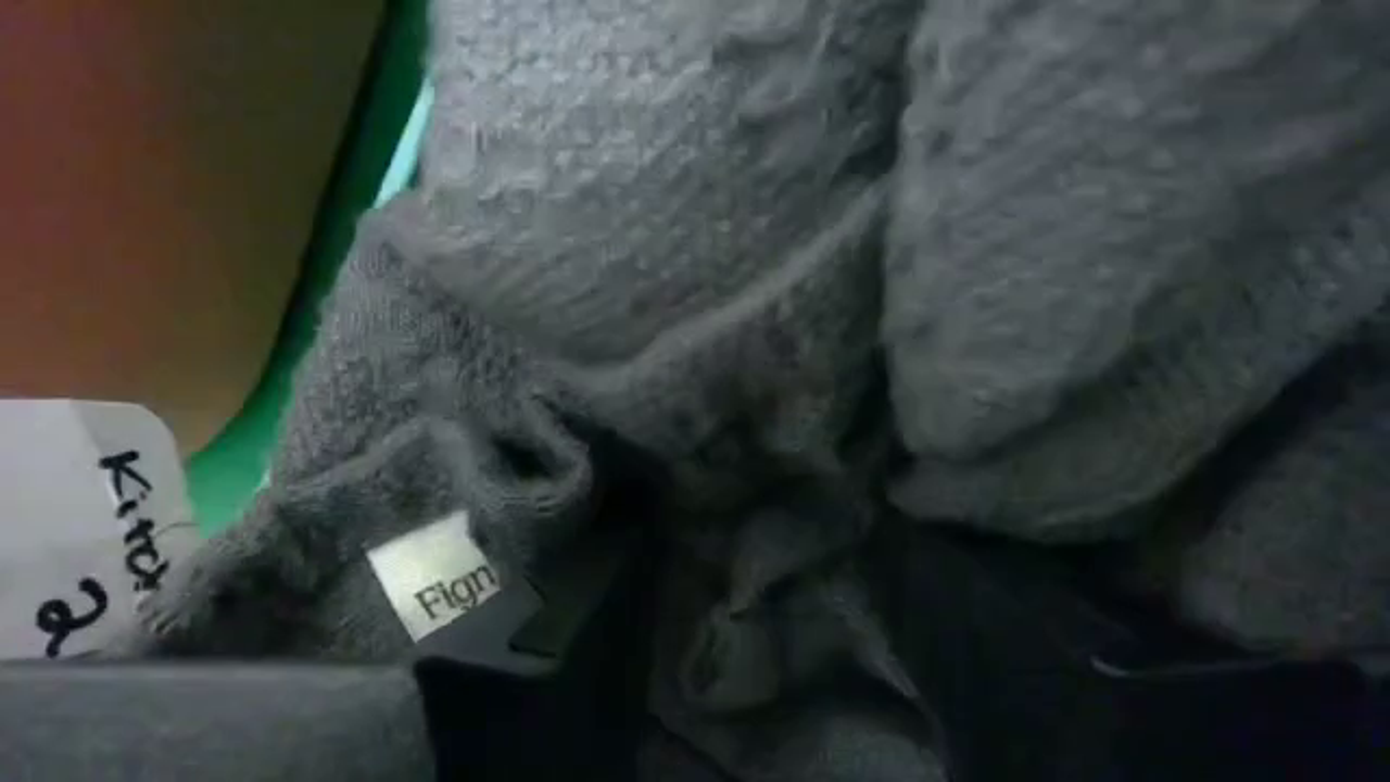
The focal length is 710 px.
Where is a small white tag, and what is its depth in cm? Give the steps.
Pixel: (437, 576)
Edges: (388, 598), (480, 553)
Span in the image = sqrt((480 - 388)^2 + (598 - 553)^2) = 102 px
Physical span ≈ 1.1 cm
Depth = focal length * physical span / span in the image = 710 * 1.1 / 102 = 7.7 cm
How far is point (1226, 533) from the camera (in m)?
0.068
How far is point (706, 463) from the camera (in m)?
0.080
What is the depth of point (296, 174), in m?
0.153
